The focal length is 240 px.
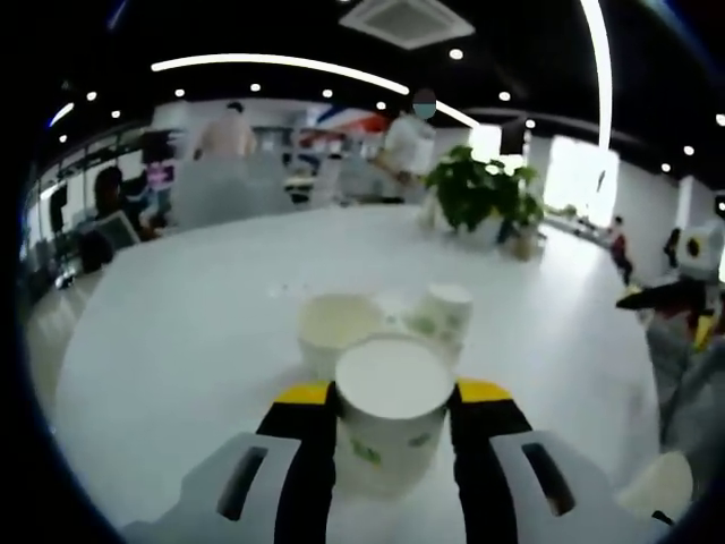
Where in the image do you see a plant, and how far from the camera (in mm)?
(482, 195), 602 mm

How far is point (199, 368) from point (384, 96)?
21.181ft

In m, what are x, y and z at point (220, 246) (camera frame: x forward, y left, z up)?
(0.524, 0.442, 0.086)

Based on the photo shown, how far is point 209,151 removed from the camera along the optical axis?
149.3cm

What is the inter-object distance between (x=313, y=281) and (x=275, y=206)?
2.144 feet

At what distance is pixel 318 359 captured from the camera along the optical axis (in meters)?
0.188

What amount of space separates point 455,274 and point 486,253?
0.772 feet

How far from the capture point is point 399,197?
56.23 inches

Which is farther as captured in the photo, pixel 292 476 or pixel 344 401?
pixel 344 401

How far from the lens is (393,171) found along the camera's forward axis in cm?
138.1

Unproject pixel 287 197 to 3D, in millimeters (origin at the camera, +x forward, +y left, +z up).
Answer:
(921, 424, 345)

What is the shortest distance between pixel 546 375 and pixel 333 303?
0.278 meters

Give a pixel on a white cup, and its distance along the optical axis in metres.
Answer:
(392,419), 0.080 metres

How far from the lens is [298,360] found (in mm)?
245

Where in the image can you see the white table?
[181, 340]

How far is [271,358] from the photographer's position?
240 mm

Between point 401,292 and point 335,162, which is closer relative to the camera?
point 401,292

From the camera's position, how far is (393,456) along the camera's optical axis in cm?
8.9

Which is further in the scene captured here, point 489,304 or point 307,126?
point 307,126

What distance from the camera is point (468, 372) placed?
10.02 inches
